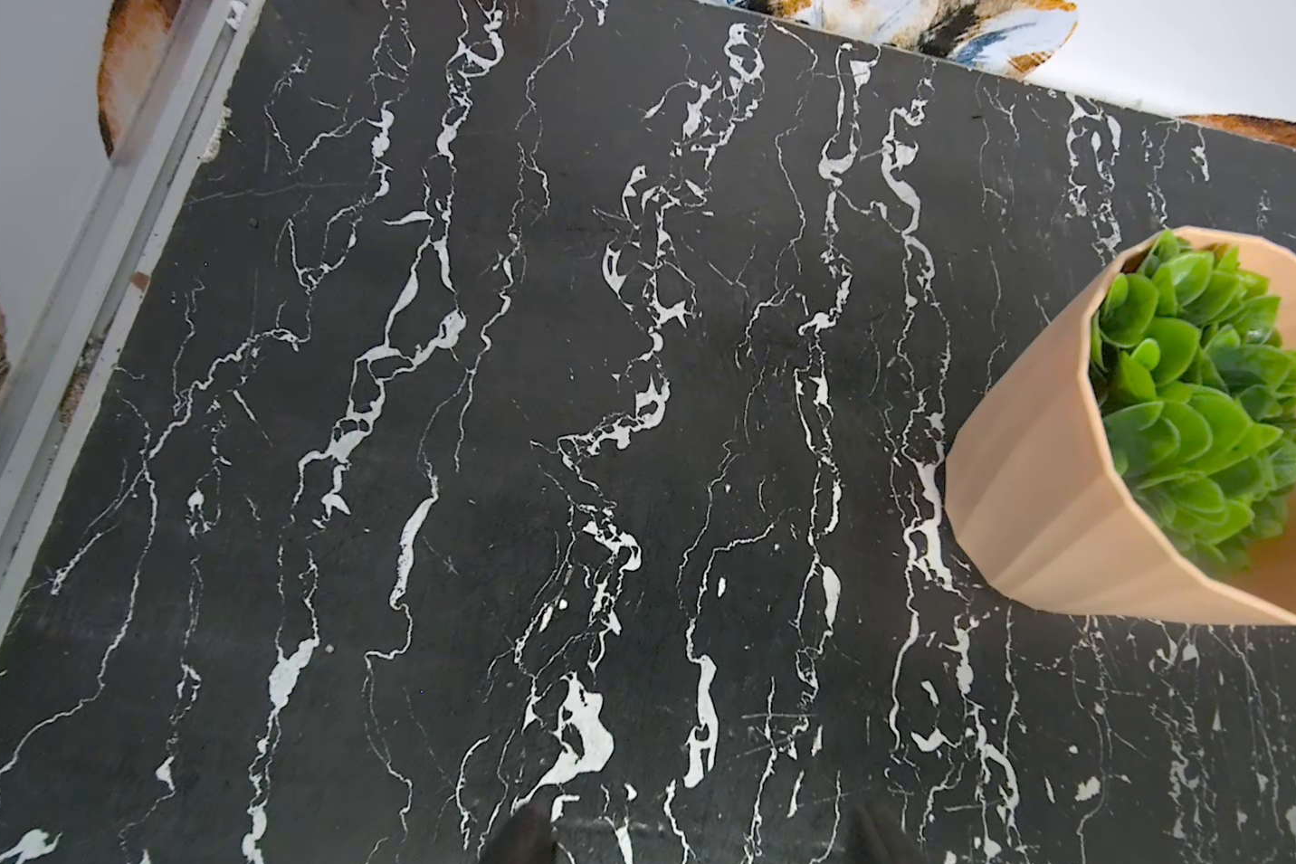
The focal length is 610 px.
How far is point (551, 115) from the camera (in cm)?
33.7
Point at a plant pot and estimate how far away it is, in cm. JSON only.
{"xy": [1060, 538], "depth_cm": 22.1}
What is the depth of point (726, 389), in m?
0.310
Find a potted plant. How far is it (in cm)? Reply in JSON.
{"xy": [1180, 508], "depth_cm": 20.4}
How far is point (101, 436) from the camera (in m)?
0.264
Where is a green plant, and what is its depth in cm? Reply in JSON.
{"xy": [1198, 384], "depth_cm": 19.8}
